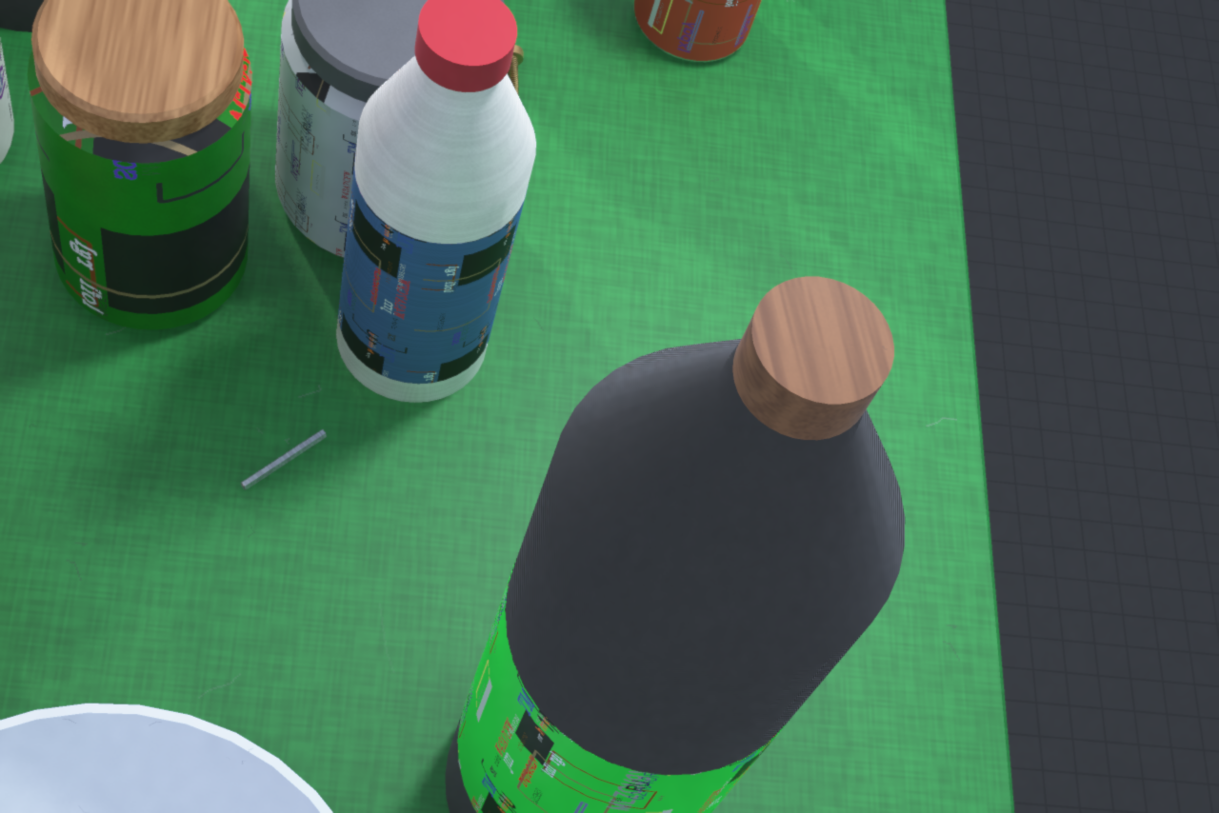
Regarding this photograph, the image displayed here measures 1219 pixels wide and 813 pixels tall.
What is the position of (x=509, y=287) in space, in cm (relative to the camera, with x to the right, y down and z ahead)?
(-4.0, -4.8, 73.0)

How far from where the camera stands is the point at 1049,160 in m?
2.024

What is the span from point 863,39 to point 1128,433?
1.139 metres

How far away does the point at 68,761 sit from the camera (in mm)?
575

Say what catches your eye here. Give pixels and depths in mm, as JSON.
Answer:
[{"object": "jar", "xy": [144, 153], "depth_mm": 591}]

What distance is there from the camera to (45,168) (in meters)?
0.623

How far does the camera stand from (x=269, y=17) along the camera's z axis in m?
0.771

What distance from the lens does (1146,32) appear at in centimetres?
214.5

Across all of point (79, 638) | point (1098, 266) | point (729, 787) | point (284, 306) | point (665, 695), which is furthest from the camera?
point (1098, 266)

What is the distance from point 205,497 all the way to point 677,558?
0.307 m

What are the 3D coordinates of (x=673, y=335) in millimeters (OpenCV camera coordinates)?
(26, -29, 733)

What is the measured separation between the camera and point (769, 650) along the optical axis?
413mm

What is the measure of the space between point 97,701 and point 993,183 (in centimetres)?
153.6

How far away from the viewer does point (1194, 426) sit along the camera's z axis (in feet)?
6.195

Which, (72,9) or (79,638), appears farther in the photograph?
(79,638)

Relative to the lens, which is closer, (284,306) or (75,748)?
(75,748)

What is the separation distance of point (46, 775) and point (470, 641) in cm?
15.5

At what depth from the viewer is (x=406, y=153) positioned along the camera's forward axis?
1.887 feet
